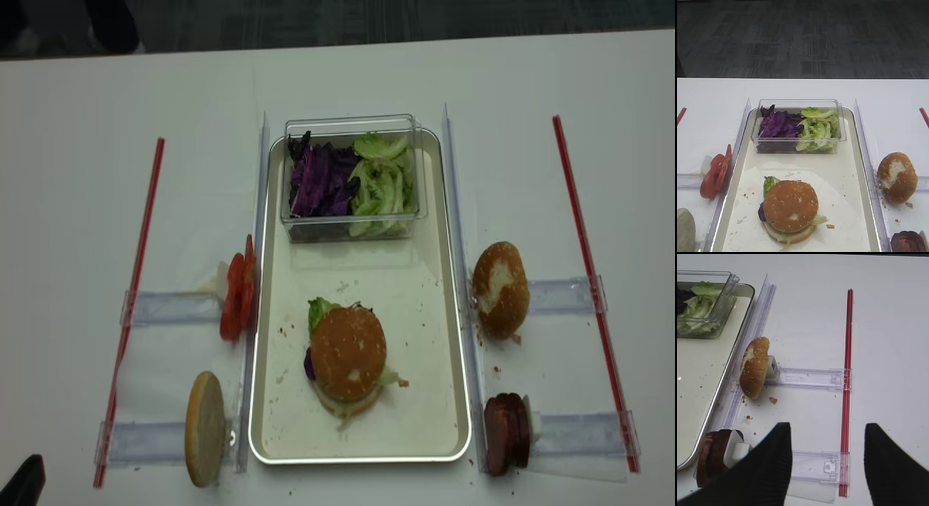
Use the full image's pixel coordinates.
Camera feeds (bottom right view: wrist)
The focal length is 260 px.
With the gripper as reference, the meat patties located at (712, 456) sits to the left.
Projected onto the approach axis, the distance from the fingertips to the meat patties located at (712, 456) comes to 130 millimeters.
